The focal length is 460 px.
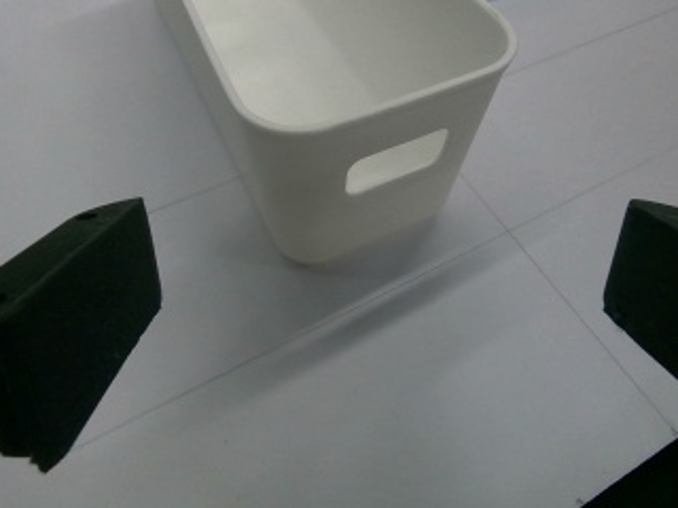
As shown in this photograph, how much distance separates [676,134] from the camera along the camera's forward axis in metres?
0.255

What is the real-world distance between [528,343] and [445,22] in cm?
13.8

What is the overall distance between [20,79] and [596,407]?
0.353 m

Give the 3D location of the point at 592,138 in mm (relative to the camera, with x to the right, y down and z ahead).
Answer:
(143, -65, 254)

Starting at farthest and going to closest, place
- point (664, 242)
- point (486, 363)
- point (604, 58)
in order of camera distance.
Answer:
point (604, 58) → point (486, 363) → point (664, 242)

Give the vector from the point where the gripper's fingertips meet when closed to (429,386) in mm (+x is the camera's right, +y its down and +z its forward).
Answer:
(29, 59, 80)

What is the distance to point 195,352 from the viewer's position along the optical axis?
0.196m

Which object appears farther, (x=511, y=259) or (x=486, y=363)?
(x=511, y=259)

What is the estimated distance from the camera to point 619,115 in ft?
0.862

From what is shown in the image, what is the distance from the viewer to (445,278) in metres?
0.212

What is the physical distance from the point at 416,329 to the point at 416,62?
12.4cm

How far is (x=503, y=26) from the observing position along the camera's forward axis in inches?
6.05

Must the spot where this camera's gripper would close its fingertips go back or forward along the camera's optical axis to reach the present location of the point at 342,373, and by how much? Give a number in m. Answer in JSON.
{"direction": "forward", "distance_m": 0.083}

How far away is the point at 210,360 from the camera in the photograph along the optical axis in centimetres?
19.4

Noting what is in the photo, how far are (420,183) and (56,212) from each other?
180mm

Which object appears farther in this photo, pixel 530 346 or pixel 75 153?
pixel 75 153

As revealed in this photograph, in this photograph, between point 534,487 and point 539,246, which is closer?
point 534,487

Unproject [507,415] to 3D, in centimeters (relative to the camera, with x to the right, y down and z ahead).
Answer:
(6.8, 6.5, 18.2)

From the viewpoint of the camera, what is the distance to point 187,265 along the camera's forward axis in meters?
0.217

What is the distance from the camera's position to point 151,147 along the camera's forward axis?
0.829ft

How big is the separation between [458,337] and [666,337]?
125mm

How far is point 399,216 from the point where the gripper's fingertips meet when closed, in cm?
10.3

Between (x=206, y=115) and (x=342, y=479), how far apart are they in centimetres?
20.4

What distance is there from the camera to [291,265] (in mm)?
216

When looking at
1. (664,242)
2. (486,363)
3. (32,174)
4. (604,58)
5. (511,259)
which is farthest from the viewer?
(604,58)

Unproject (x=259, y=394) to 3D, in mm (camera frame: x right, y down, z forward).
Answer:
(-32, 57, 187)

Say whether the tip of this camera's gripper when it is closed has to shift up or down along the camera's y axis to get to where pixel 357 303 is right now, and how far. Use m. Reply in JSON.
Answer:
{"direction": "down", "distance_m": 0.027}
